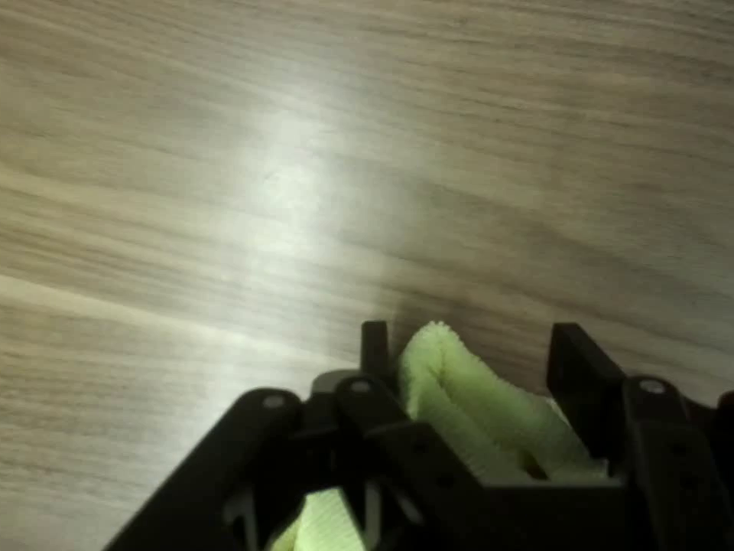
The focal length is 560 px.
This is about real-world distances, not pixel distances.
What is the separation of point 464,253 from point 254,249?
0.252 feet

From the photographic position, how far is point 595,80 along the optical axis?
19.9 cm

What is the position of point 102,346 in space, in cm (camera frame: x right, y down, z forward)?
(-9.9, 2.7, 21.1)

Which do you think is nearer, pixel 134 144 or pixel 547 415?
pixel 547 415

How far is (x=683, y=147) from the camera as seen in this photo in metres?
0.20

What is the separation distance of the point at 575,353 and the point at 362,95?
0.383 ft

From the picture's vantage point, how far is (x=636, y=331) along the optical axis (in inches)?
7.82

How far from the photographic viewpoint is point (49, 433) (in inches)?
8.37

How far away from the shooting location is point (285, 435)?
0.353ft

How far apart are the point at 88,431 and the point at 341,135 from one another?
14.6cm

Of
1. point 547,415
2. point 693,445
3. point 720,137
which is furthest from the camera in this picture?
point 720,137

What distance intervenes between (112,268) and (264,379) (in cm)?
7.1

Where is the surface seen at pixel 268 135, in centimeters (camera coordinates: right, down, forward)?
(-3.6, -5.1, 20.6)

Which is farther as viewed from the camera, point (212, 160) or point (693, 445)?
point (212, 160)

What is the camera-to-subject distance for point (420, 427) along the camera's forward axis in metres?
0.10

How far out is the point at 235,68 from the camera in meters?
0.21

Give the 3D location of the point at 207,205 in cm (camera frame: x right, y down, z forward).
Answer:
(-5.9, -2.6, 20.8)

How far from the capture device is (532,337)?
201 millimetres

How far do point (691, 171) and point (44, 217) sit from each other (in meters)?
0.24

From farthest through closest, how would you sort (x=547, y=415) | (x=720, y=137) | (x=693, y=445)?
1. (x=720, y=137)
2. (x=547, y=415)
3. (x=693, y=445)

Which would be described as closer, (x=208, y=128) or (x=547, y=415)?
(x=547, y=415)

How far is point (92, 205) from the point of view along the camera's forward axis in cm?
21.1

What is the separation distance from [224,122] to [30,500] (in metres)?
0.16
